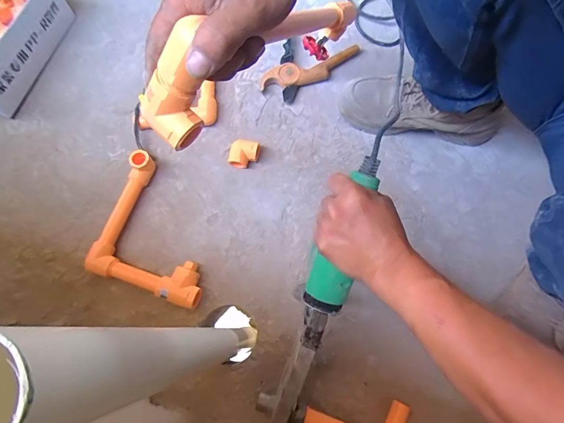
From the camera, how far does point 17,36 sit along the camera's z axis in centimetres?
64.7

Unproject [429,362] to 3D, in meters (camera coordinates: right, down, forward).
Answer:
(0.223, 0.230, 0.541)

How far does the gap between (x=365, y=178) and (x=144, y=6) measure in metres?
0.686

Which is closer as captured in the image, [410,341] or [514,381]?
[514,381]

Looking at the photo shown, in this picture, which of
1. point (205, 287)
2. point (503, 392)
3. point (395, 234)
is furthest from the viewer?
point (205, 287)

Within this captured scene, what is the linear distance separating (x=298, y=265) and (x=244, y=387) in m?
0.203

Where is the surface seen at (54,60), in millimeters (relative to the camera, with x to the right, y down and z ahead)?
(-467, -311, 733)

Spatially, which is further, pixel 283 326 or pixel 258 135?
pixel 258 135

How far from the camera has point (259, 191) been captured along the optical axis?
2.115 ft

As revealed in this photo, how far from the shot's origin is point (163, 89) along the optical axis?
26.6 centimetres

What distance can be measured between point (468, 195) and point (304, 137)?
31.1 cm

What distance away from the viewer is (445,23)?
35.1 cm

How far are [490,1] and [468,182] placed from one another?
38.5 cm

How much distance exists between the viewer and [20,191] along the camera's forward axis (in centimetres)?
64.7

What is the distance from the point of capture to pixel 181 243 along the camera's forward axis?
2.036ft

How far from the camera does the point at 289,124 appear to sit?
2.235 feet

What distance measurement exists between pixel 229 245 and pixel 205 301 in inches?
3.99

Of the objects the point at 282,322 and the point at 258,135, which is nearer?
the point at 282,322

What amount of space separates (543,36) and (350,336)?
1.474ft

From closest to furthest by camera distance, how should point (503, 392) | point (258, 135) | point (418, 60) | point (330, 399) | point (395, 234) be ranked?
point (503, 392)
point (395, 234)
point (418, 60)
point (330, 399)
point (258, 135)

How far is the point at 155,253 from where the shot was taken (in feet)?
2.005

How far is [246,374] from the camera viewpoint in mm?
545

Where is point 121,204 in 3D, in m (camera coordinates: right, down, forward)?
(-0.276, -0.011, 0.611)
